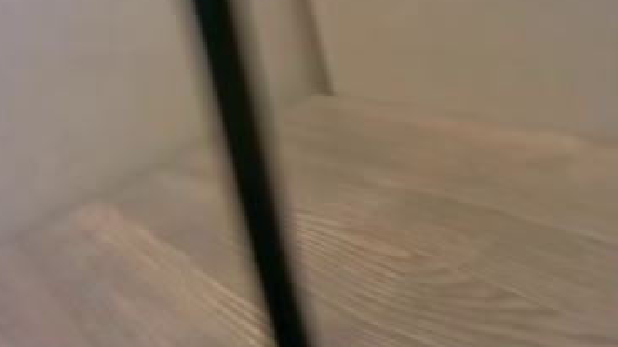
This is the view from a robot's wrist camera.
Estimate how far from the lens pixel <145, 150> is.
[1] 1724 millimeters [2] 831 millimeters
2
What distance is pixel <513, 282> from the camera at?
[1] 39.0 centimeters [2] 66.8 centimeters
1
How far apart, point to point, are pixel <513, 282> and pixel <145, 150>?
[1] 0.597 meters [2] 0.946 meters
1
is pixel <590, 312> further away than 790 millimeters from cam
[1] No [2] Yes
1
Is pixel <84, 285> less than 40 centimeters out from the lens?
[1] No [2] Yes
1
